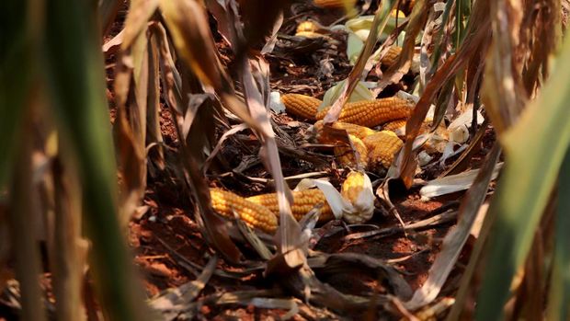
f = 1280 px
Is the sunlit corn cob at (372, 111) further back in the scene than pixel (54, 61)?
Yes.
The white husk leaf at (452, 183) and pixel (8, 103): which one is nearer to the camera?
Pixel (8, 103).
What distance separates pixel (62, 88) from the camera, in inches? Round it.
About 46 inches.
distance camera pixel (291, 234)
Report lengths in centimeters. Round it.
About 163 centimeters.
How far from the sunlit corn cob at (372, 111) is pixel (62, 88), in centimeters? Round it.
About 119 centimeters.
